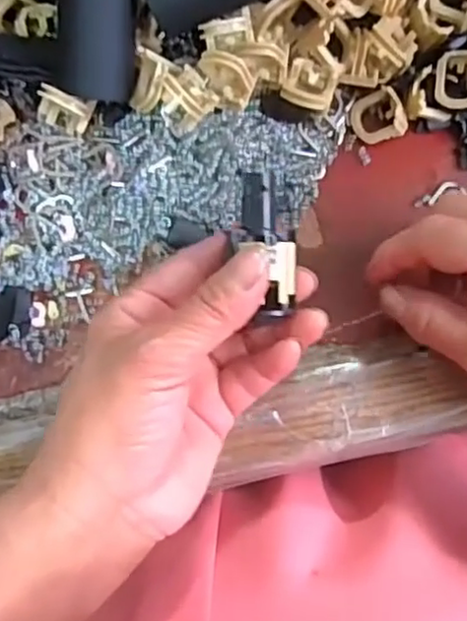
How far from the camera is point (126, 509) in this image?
213mm

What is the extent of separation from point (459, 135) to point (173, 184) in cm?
13.8

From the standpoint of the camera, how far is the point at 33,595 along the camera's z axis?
0.20 metres

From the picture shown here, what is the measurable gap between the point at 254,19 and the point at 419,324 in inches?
5.80

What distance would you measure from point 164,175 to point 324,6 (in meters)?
0.10

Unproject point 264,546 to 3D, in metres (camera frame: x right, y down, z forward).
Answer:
(0.013, 0.101, 0.273)

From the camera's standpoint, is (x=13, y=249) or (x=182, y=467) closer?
(x=182, y=467)

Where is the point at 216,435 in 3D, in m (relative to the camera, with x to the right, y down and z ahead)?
(-0.006, 0.049, 0.251)

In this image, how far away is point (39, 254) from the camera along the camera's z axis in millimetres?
300

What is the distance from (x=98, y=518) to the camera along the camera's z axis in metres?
0.21

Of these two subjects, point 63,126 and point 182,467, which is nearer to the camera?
point 182,467

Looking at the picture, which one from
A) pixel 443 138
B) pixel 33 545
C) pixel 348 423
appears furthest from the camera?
pixel 443 138

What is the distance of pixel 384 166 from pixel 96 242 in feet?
0.46

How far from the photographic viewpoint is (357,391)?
11.21 inches

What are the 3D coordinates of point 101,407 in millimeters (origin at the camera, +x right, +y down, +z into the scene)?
(-41, 31, 208)

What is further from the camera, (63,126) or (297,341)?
(63,126)

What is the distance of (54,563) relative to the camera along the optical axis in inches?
8.09

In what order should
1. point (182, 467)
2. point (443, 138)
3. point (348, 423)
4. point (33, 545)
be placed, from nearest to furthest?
point (33, 545)
point (182, 467)
point (348, 423)
point (443, 138)

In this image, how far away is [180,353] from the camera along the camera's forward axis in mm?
214

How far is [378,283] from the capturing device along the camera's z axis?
0.873 ft

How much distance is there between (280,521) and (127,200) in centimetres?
15.8

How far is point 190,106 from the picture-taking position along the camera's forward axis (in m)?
0.28

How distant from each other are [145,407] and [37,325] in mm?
111
